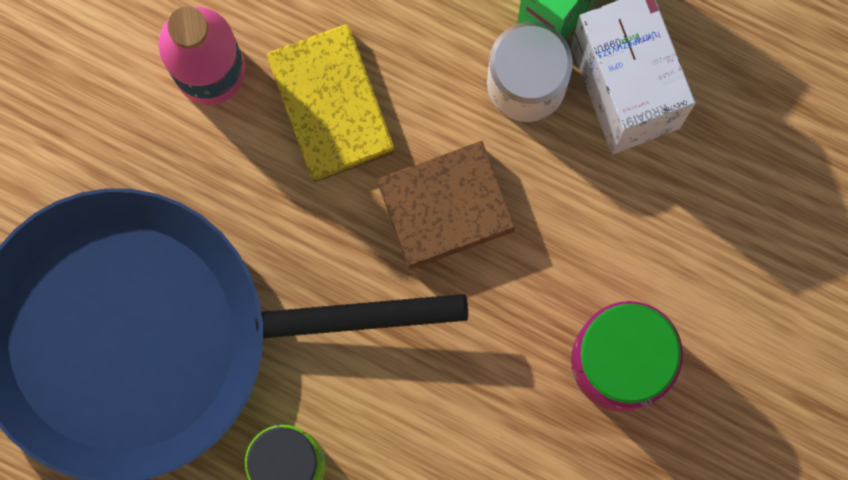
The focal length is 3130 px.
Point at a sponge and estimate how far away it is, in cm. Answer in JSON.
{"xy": [330, 102], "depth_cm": 257.2}
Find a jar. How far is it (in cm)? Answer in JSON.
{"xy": [626, 356], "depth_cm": 246.2}
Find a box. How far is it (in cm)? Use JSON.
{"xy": [631, 72], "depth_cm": 243.4}
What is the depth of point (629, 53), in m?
2.436
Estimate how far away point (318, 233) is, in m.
2.592
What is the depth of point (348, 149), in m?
2.569
